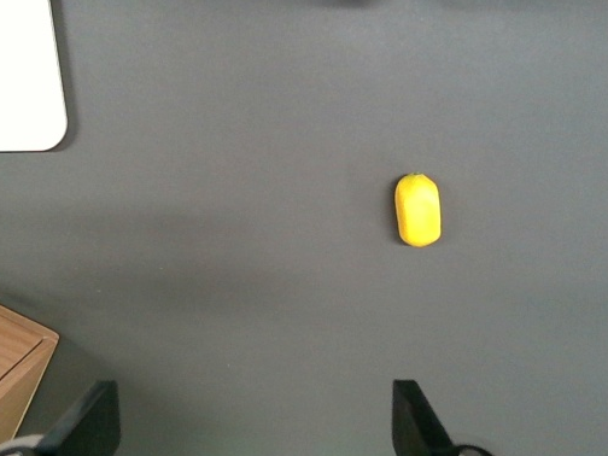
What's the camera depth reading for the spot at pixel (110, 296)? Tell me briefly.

Close to 0.567m.

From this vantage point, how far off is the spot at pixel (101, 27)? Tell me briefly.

Approximately 0.480m.

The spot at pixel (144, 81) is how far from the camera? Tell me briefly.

0.497m, roughly.

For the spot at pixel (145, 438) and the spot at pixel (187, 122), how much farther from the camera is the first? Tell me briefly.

The spot at pixel (145, 438) is farther by 0.117m.

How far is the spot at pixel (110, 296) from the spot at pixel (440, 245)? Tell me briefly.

I'd say 0.408m.

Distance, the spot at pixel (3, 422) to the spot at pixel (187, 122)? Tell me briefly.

Roughly 0.408m.

